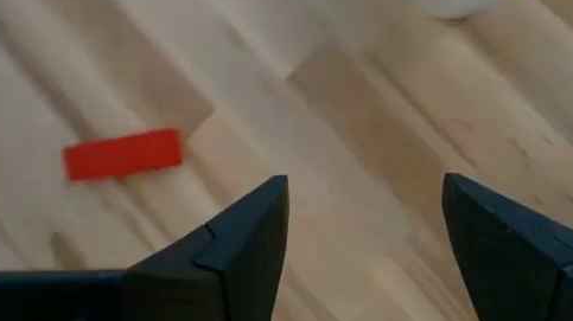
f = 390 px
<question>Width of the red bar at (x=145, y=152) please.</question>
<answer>26 millimetres</answer>
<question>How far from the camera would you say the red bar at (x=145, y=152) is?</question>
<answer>250 millimetres</answer>
